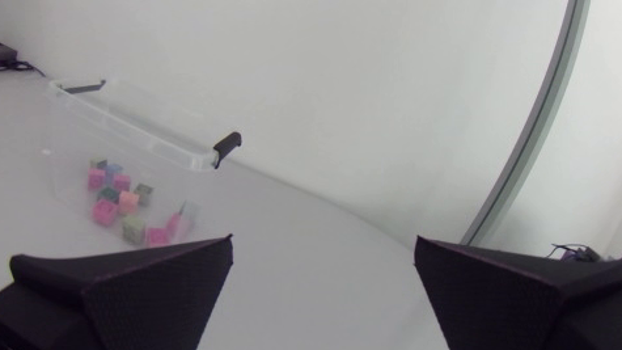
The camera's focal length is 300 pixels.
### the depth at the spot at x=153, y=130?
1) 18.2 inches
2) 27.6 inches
1)

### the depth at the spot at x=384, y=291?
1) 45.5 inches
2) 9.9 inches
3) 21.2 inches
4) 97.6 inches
3)

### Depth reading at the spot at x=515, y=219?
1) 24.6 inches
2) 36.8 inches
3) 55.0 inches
2)

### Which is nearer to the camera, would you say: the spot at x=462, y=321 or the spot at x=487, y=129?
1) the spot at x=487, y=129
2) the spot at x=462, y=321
2)

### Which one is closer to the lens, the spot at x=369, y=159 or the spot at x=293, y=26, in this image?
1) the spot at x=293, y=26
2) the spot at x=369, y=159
1)

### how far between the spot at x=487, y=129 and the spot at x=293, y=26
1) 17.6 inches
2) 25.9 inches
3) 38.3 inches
2)

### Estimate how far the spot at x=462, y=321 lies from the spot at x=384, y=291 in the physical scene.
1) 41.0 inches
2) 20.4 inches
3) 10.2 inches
2)

